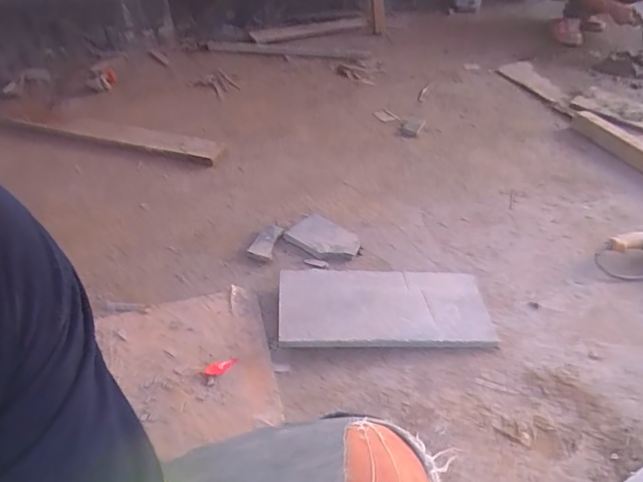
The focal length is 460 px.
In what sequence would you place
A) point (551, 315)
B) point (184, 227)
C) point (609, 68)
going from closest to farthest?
point (551, 315) → point (184, 227) → point (609, 68)

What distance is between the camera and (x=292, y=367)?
90.4 cm

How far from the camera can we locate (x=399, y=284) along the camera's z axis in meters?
1.05

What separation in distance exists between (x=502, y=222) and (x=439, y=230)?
0.621 feet

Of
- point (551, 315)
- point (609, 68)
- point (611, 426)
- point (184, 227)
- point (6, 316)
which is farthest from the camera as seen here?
point (609, 68)

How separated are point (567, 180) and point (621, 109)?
1.944ft

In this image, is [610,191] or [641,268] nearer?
[641,268]

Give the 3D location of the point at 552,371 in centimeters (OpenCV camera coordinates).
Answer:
(46.1, 26.1, 92.2)

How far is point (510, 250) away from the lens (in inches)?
46.89

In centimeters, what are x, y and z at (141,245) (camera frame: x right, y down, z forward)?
(-44.8, 1.1, 115.0)

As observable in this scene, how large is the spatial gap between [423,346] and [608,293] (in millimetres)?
496

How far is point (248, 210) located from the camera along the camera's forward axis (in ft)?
4.16

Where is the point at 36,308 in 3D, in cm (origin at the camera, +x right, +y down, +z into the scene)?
(-13.7, 3.2, 22.3)

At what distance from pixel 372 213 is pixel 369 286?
0.36 metres

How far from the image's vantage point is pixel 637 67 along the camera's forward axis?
7.198 ft

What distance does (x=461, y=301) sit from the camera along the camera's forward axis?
3.354 feet

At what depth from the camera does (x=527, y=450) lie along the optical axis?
0.80m

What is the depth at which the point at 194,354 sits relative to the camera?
918mm

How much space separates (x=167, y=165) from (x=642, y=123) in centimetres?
167.9

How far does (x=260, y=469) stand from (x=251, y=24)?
220.2 cm

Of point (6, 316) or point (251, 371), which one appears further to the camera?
point (251, 371)

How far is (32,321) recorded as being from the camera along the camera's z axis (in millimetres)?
220

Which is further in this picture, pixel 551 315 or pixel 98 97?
pixel 98 97
